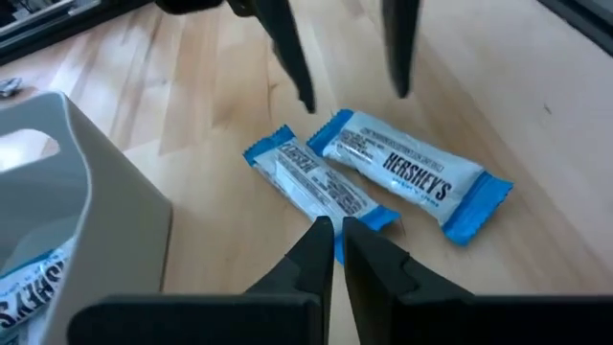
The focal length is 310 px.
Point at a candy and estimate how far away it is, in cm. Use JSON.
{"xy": [443, 182], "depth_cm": 13.2}
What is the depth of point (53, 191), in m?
0.187
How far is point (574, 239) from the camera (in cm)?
11.8
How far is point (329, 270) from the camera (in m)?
0.070
